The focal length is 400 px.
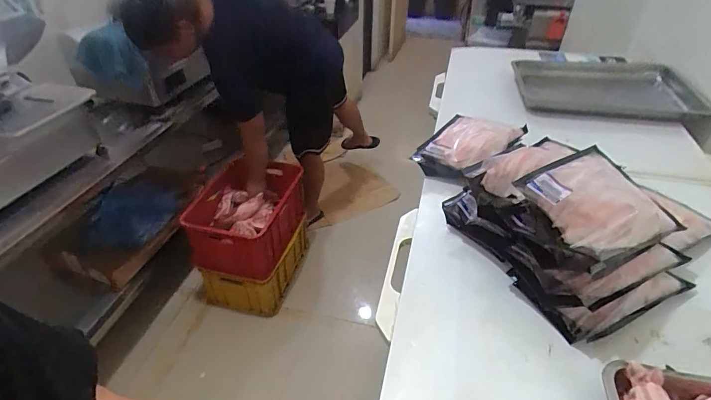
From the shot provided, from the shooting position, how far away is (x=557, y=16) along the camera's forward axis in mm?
1912

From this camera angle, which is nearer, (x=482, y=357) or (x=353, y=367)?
(x=482, y=357)

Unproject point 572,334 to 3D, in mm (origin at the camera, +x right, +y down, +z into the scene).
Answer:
(313, 195, 573)

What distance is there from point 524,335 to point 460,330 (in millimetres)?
89

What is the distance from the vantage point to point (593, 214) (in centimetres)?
58.1

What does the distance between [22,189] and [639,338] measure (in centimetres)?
181.5

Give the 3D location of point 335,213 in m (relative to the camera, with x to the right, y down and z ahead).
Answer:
(-0.126, 0.086, 2.488)

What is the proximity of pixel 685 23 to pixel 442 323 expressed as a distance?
56.84 inches

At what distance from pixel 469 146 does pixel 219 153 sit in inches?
64.71

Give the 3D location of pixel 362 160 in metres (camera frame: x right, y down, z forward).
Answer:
(0.045, -0.265, 2.685)

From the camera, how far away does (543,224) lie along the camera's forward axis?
607 mm

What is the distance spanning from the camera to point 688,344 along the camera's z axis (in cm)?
56.9

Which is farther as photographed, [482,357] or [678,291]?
[678,291]

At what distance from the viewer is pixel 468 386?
0.534m

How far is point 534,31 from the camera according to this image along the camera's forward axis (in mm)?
2002

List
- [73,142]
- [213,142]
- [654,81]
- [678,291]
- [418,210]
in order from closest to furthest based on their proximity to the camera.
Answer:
[678,291] < [418,210] < [654,81] < [73,142] < [213,142]

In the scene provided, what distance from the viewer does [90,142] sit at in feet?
4.868

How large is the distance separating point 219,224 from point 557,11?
1.842 meters

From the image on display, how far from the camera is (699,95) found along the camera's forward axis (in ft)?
3.534

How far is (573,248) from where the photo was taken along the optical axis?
0.569 m

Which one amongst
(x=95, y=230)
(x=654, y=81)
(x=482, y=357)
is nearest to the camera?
(x=482, y=357)

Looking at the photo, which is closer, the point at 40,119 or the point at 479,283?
the point at 479,283

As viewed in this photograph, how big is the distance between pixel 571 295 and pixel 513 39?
5.938 feet
